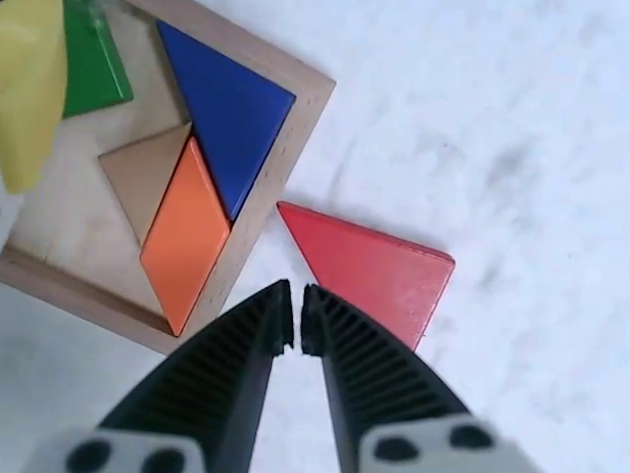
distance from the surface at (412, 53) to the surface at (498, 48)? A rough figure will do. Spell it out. One inch.
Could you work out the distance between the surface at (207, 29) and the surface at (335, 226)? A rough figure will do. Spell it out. Three inches.
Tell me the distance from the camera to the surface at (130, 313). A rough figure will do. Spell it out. Seven inches.
